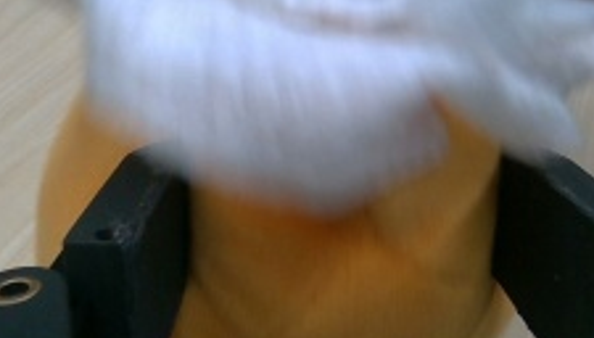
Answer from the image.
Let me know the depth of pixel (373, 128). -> Around 8.6 centimetres
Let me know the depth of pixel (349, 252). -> Around 9.7 centimetres
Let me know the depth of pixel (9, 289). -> Around 6.5 centimetres
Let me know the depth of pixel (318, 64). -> Around 8.4 centimetres
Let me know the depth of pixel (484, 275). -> Around 9.5 centimetres
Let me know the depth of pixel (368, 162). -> Around 9.0 centimetres
